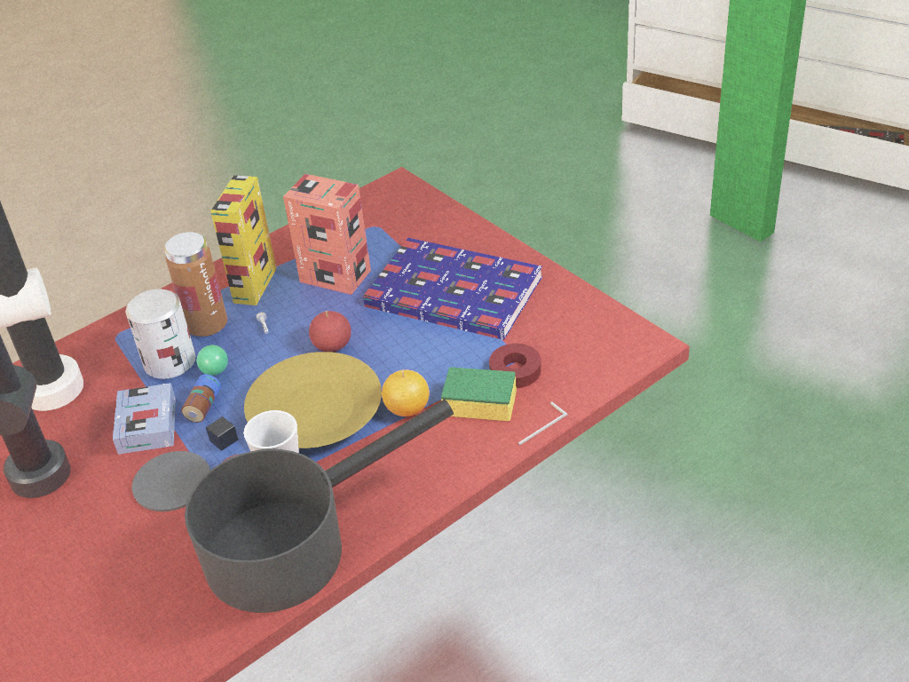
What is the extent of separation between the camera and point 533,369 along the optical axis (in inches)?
62.53

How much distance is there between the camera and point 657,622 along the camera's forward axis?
2078mm

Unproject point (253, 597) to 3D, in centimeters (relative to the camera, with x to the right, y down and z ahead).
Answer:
(-22.7, 28.9, 132.1)

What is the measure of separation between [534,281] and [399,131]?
1.748 meters

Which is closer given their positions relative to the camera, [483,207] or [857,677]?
[857,677]

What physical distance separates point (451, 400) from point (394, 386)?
7.6cm

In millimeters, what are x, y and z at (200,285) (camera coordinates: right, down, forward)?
(-358, -78, 1652)

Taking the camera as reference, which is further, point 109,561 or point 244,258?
point 244,258

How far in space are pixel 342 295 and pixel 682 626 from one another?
863 mm

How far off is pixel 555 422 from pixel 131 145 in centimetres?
229.0

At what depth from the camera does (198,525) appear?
54.18 inches

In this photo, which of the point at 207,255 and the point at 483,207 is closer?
the point at 207,255

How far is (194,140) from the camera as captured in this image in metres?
3.432

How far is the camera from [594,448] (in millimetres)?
2404

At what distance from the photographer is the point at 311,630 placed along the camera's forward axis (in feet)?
6.945

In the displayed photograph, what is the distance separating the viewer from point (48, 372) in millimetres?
1600

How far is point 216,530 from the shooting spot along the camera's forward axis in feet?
4.672
